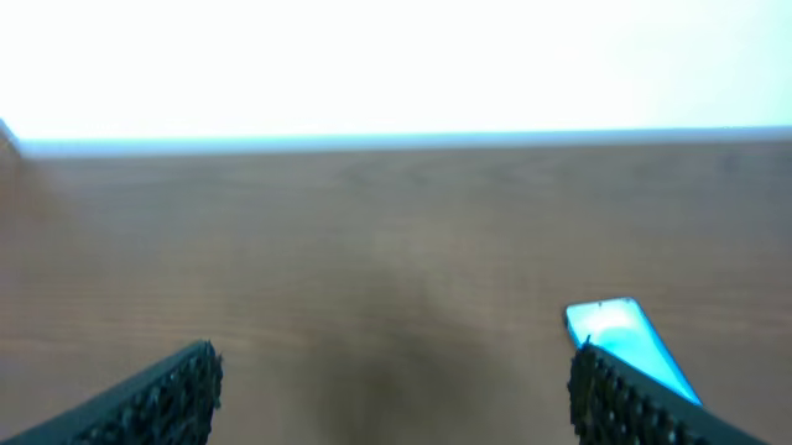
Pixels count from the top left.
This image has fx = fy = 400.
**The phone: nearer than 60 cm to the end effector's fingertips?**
yes

